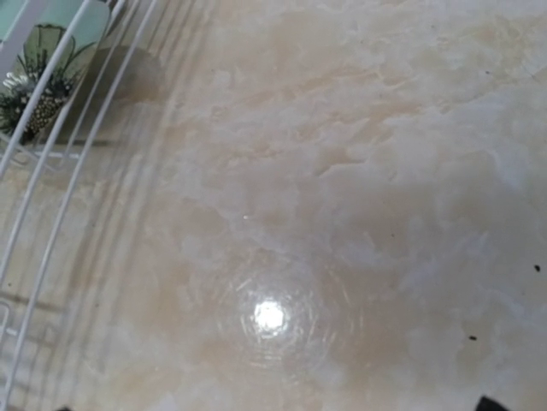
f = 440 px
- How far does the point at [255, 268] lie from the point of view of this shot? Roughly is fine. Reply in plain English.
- Depth: 23 centimetres.
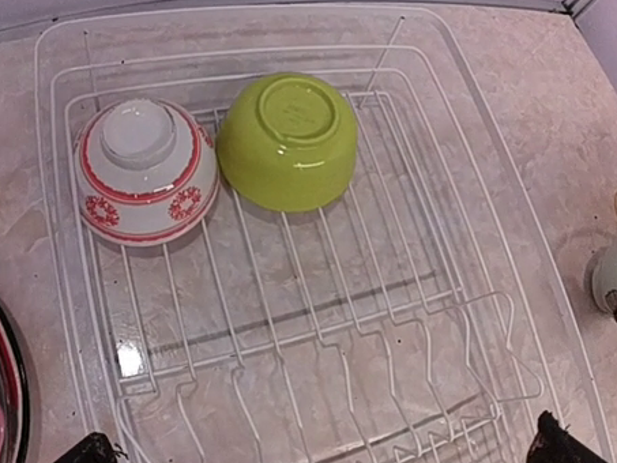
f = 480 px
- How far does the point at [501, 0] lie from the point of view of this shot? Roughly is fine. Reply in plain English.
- Depth: 63 centimetres.
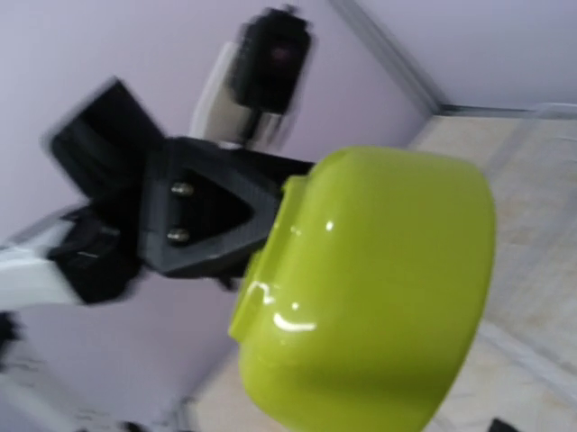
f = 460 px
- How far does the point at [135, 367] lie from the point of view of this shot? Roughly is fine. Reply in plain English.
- Depth: 78 centimetres.
